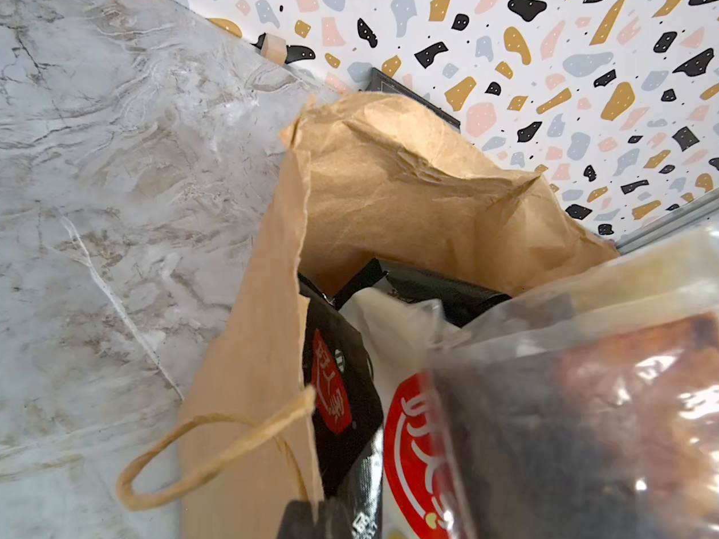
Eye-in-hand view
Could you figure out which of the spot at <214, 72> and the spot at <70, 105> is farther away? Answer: The spot at <214, 72>.
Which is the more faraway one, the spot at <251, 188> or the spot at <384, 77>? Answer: The spot at <384, 77>.
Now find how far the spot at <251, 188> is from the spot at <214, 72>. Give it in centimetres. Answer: 16.2 centimetres.
